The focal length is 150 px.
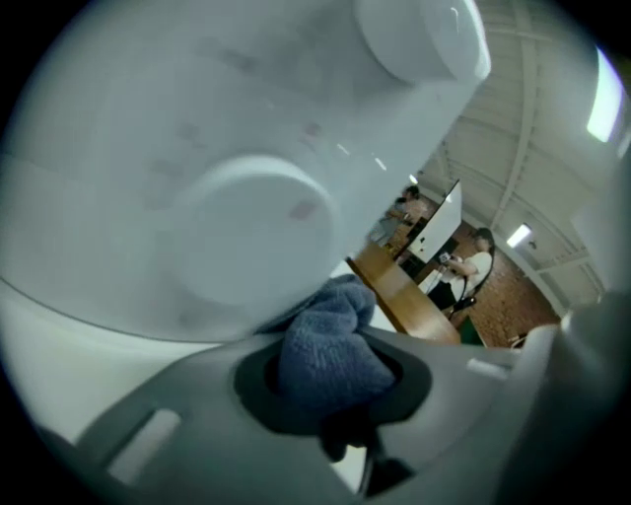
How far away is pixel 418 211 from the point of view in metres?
3.978

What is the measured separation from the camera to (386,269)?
0.616m

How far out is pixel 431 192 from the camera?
12.478ft

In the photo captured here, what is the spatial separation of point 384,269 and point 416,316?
23.4cm

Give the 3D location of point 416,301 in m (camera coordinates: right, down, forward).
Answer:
(0.376, 0.194, 0.512)

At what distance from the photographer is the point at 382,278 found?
485 mm

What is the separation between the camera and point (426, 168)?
3.100 m

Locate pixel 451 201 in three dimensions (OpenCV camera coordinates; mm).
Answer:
(1328, -517, 1189)

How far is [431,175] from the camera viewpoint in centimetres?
319.1

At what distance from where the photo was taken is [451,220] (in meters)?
1.482

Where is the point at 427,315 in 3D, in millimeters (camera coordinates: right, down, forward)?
(401, 238, 467)

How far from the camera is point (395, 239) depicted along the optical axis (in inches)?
162.49

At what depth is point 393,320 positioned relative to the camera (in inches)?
12.57
